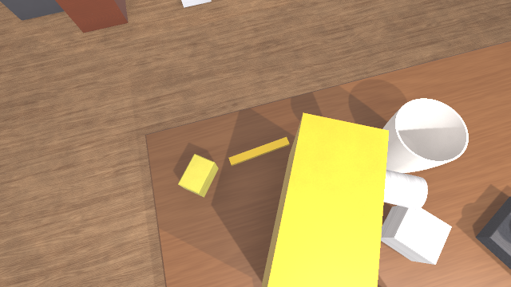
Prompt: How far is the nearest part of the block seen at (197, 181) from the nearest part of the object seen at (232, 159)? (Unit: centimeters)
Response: Approx. 1.5 centimeters

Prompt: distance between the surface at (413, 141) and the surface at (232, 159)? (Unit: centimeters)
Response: Approx. 20.5 centimeters

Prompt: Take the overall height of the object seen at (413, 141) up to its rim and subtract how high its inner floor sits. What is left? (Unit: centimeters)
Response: Approx. 6.3 centimeters

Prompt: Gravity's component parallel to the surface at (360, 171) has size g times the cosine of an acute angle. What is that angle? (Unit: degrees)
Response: Approx. 90°

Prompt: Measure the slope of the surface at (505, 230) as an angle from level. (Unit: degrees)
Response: Approx. 0°

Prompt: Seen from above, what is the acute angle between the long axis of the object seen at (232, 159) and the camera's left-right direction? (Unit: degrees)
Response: Approx. 21°

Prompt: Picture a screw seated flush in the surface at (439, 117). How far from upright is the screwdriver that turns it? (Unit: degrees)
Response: Approx. 87°

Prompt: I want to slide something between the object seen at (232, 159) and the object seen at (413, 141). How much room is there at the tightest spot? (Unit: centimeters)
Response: Approx. 9.3 centimeters

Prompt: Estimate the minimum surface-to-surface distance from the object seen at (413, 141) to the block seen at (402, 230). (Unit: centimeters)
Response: Approx. 3.2 centimeters

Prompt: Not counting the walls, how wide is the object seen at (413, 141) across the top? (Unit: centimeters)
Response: Approx. 5.9 centimeters

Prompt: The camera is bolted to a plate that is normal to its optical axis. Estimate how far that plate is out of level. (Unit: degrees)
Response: Approx. 20°

